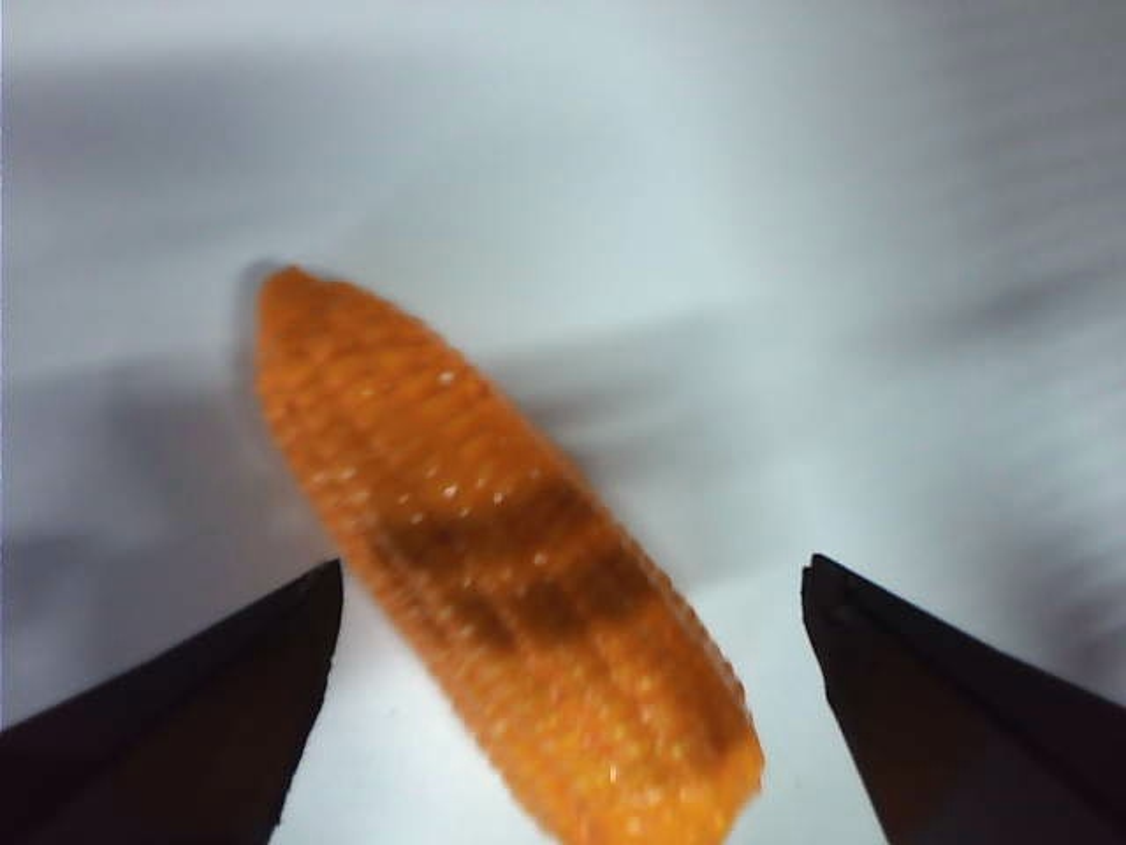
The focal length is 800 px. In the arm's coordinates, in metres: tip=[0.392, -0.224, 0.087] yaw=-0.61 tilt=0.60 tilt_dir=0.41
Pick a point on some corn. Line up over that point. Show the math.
Corn: at (581, 669)
Where the gripper would land: (555, 582)
Error right in the picture ~ 0.004 m
Error up in the picture ~ -0.015 m
Picture right, in the arm's axes = (cos(yaw), sin(yaw)) = (cos(-0.61), sin(-0.61)) = (0.820, -0.573)
Picture up, in the arm's axes = (-sin(yaw), cos(yaw)) = (0.573, 0.820)
Move = error right * picture right + error up * picture up = 0.004 * (0.820, -0.573) + (-0.015) * (0.573, 0.820) = (-0.005, -0.015) m
Goal = tip + move = (0.392, -0.224) + (-0.005, -0.015) = (0.387, -0.239) m
Length of the move = sqrt((-0.005)**2 + (-0.015)**2) = 0.016 m
Lined up before the move (within 0.02 m)? 0.016 < 0.02, so yes
